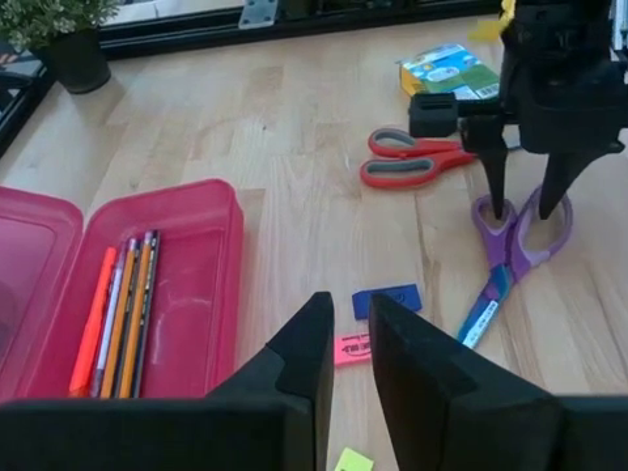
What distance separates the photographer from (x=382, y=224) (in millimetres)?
367

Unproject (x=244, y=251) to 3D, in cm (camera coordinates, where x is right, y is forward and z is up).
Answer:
(-6.1, 37.3, -1.4)

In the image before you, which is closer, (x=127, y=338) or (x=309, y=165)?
(x=127, y=338)

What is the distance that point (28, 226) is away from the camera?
1.198ft

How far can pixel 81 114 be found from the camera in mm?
545

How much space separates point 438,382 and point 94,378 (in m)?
0.32

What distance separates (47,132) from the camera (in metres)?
0.53

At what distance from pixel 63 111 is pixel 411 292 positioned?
1.684ft

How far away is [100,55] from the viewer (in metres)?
0.57

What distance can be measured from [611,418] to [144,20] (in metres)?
0.74

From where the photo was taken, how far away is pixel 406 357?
0.247 feet

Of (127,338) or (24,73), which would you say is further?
(24,73)

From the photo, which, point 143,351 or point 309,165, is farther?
point 309,165

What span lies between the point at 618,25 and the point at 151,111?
0.55 meters

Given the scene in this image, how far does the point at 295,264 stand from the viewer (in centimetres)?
35.5

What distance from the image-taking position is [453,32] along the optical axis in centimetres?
53.1

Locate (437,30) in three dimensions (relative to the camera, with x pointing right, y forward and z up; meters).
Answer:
(0.157, 0.539, 0.261)
